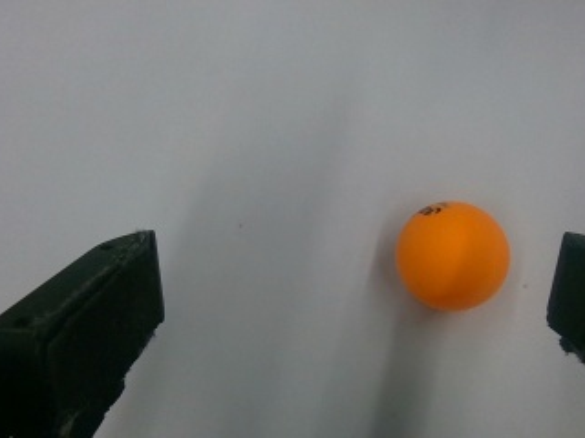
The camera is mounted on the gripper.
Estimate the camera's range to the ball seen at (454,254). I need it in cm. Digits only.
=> 13.1
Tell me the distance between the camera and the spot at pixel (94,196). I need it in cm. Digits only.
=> 22.3
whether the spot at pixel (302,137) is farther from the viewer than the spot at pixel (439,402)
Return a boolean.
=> True
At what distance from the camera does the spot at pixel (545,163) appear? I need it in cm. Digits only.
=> 16.6
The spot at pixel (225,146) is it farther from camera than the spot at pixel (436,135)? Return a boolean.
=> True
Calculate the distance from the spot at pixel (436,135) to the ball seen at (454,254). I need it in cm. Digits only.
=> 7.5
